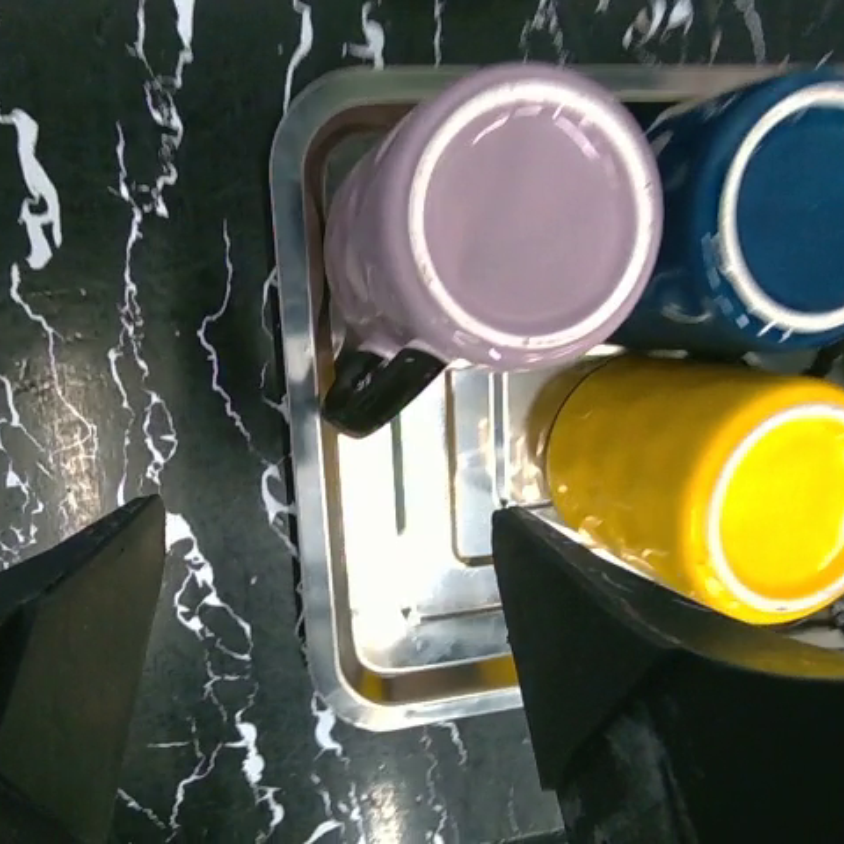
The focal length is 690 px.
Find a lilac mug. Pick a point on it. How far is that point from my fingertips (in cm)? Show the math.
Where the fingertips would meet: at (332, 517), depth ~ 14.9 cm
Lilac mug: at (493, 232), depth ~ 18.4 cm
Ahead = object depth - fingertip depth = 18.4 - 14.9 = 3.5 cm
Right of the fingertips ~ 4.3 cm
Down from the fingertips ~ -7.2 cm
Straight-line distance = sqrt(ahead**2 + right**2 + down**2) = sqrt(3.5**2 + 4.3**2 + (-7.2)**2) = 9.1 cm
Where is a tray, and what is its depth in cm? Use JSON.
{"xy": [403, 619], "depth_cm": 29.1}
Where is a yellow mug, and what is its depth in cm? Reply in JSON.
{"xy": [735, 482], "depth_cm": 20.9}
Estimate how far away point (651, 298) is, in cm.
22.6
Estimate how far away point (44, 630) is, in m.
0.09
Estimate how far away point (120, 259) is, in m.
0.25
